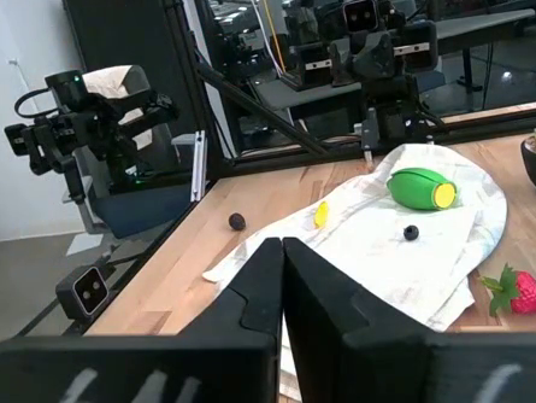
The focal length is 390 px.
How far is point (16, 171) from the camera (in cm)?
309.2
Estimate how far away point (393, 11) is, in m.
0.523
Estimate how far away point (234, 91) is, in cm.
75.4
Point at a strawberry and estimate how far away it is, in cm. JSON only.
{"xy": [520, 296], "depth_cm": 29.6}
